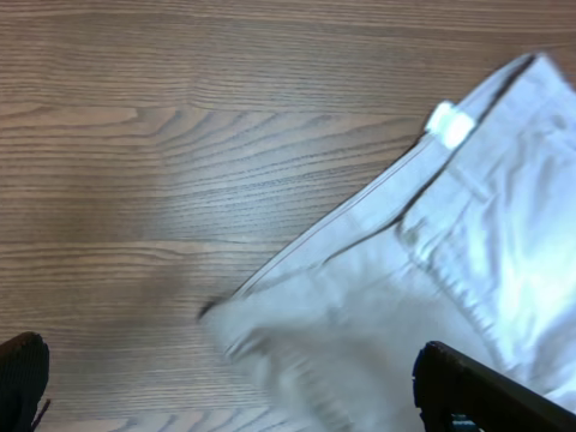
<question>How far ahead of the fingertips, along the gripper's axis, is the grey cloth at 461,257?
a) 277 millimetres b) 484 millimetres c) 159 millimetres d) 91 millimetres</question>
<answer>a</answer>
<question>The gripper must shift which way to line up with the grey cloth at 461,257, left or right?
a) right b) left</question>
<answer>a</answer>
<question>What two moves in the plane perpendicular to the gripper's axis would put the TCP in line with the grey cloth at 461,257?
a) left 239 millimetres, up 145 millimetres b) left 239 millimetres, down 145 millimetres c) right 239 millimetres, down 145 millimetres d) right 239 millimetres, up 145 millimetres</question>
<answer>c</answer>
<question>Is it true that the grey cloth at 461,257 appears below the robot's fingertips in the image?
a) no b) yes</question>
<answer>a</answer>
